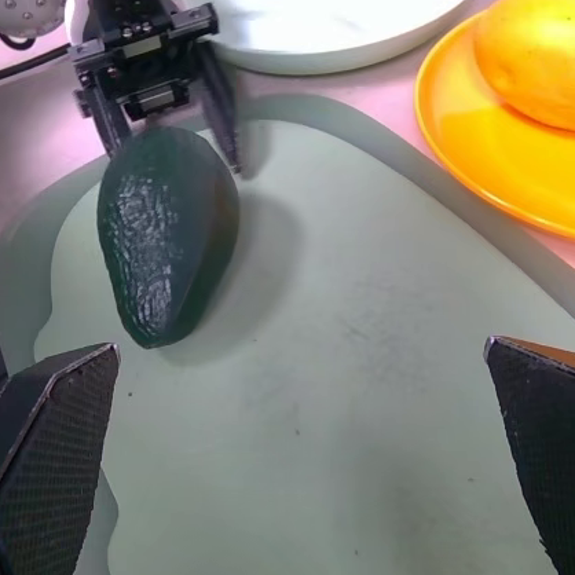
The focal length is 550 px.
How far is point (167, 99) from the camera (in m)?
0.292
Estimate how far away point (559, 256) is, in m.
0.216
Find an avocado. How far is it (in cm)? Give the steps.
Position in the image: (168, 208)
Edges: (99, 237), (235, 237)
Span in pixels = 235 - 99 = 136 px
Real span ≈ 5.4 cm
Depth = focal length · real span / span in pixels = 550 · 5.4 / 136 = 21.8 cm
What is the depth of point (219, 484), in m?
0.185
